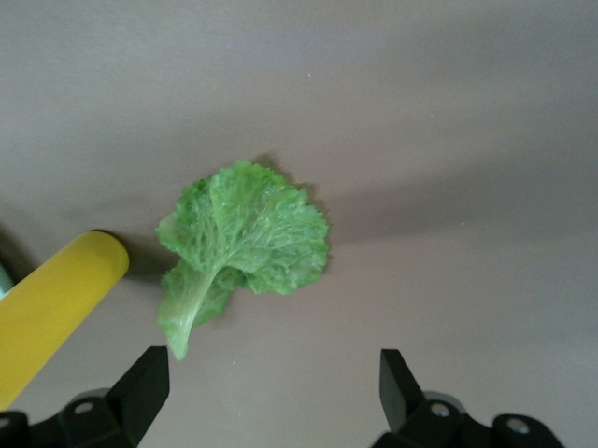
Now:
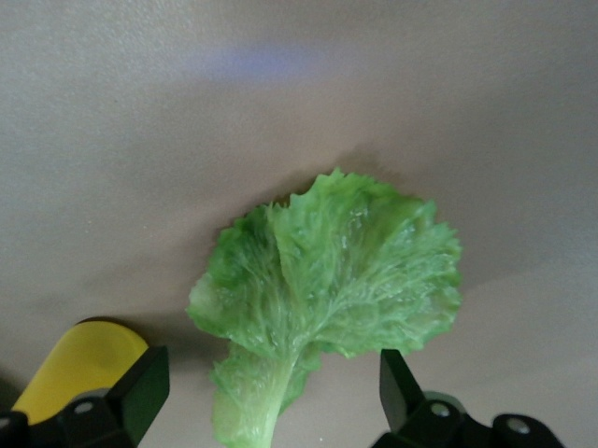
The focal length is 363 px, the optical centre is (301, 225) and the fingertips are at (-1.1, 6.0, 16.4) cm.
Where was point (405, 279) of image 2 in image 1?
[289, 239]
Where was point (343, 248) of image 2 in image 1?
[253, 210]
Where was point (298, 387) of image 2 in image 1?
[218, 304]
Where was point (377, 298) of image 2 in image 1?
[270, 247]
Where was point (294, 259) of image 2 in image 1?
[218, 206]
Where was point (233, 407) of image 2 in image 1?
[172, 303]
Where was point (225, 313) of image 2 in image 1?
[179, 238]
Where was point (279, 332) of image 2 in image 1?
[207, 255]
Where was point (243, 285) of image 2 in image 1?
[194, 224]
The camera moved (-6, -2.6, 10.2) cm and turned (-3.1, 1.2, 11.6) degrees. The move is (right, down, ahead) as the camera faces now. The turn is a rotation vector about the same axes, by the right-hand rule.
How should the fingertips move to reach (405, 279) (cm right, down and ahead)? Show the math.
In image 1: (289, 239)
Lens distortion: small
With the camera's turn undone = (289, 239) rotated by (3.1, -1.2, -11.6) degrees = (283, 222)
Parallax in x = 283 − 405 = -122 px
Pixels from centre = 283 − 301 = -18 px
Depth = (focal length × move right − pixels from centre × move ahead) ÷ parallax = (363 × (-6) − (-18) × 10.2) ÷ (-122) = (-2178 − (-183.6)) ÷ (-122) = -1994.4 ÷ (-122) = 16.3 cm
Right of the camera = (x − centre x) × depth ÷ focal length = (405 − 301) × 16.3 ÷ 363 = 4.7 cm
Down from the camera = (y − centre y) × depth ÷ focal length = (279 − 225) × 16.3 ÷ 363 = 2.4 cm
From the fingertips = (right, down, depth) − fingertips = (4.7, 2.4, 16.3) − (-1.1, 6.0, 16.4) = (5.8, -3.6, -0.1) cm
Between the fingers? no
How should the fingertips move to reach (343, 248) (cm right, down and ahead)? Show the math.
In image 1: (253, 210)
Lens distortion: small
With the camera's turn undone = (253, 210) rotated by (3.1, -1.2, -11.6) degrees = (241, 201)
Parallax in x = 241 − 343 = -102 px
Pixels from centre = 241 − 301 = -60 px
Depth = (focal length × move right − pixels from centre × move ahead) ÷ parallax = (363 × (-6) − (-60) × 10.2) ÷ (-102) = (-2178 − (-612)) ÷ (-102) = -1566 ÷ (-102) = 15.4 cm
Right of the camera = (x − centre x) × depth ÷ focal length = (343 − 301) × 15.4 ÷ 363 = 1.8 cm
Down from the camera = (y − centre y) × depth ÷ focal length = (248 − 225) × 15.4 ÷ 363 = 1.0 cm
From the fingertips = (right, down, depth) − fingertips = (1.8, 1.0, 15.4) − (-1.1, 6.0, 16.4) = (2.9, -5.0, -1.0) cm
Between the fingers? no
